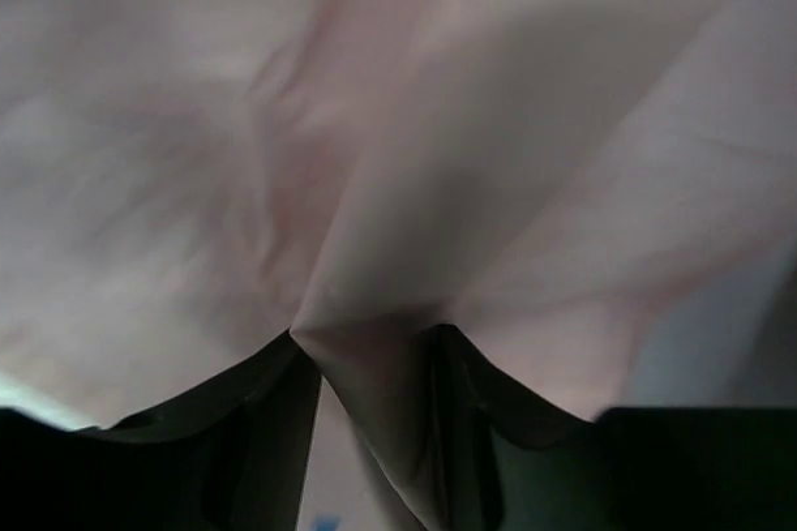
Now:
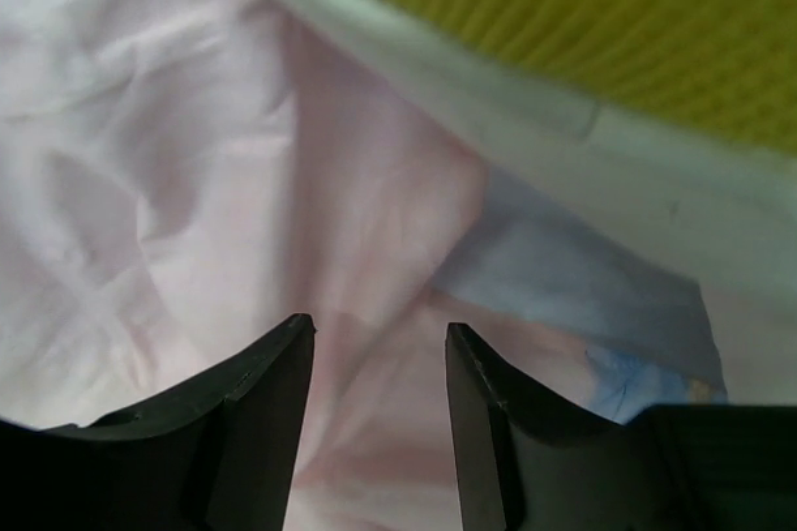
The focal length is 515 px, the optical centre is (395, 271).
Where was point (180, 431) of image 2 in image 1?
on the gripper
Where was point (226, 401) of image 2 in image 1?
on the gripper
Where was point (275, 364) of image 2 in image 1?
on the gripper
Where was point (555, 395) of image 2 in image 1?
on the gripper
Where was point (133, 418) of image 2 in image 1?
on the gripper
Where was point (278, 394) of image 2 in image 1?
on the gripper
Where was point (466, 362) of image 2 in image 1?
on the gripper
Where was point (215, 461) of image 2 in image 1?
on the gripper
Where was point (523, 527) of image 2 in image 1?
on the gripper
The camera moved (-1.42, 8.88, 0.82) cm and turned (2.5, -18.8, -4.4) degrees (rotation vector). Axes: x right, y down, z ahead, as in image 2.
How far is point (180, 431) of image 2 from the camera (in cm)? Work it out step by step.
Match in image 1: it moves with the camera, so can't triangulate
Depth by eye ≈ 6.8 cm
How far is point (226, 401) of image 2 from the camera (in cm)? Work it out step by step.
Match in image 1: it moves with the camera, so can't triangulate
Depth by eye ≈ 8.6 cm
